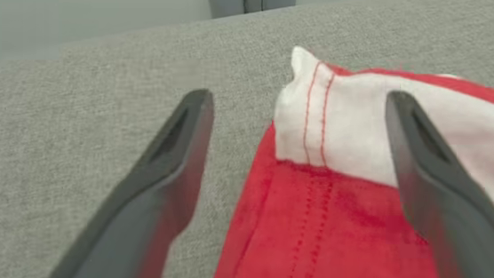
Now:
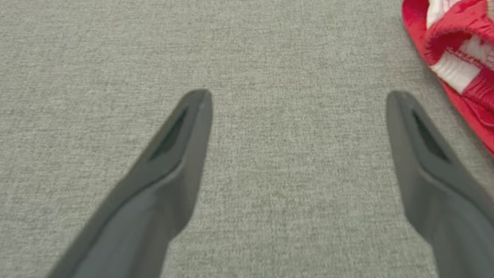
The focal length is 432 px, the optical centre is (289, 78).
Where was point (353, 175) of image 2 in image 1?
out of view
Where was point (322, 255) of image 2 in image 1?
out of view
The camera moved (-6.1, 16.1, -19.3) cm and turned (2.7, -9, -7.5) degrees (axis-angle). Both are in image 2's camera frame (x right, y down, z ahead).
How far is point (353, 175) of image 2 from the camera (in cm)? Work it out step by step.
In image 1: out of view, so can't triangulate
Estimated depth ≈ 17.7 cm
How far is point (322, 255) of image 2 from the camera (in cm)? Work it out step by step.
In image 1: out of view, so can't triangulate
Estimated depth ≈ 15.5 cm
